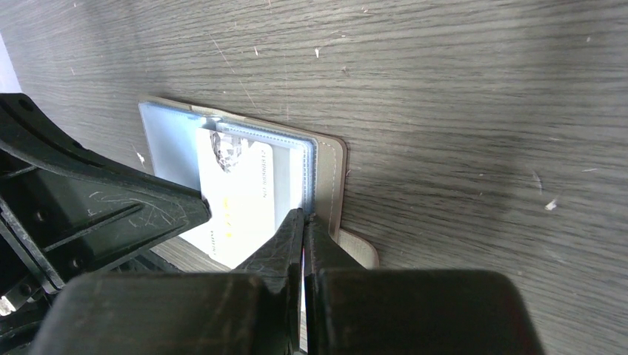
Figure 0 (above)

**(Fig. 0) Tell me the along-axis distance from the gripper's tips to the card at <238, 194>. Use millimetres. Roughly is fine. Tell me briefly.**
Approximately 23 mm.

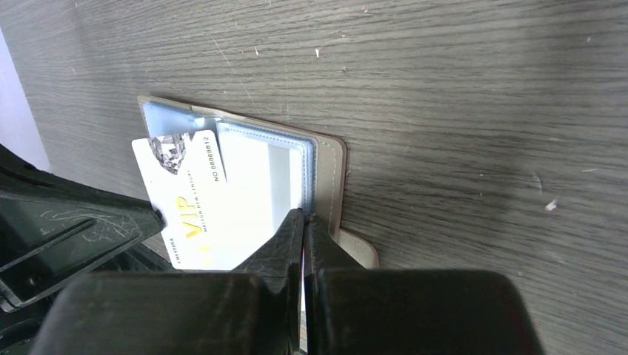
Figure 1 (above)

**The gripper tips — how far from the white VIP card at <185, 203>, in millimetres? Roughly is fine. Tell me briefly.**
Close to 78 mm.

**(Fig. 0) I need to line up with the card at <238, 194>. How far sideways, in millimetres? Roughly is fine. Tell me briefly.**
Probably 35 mm left.

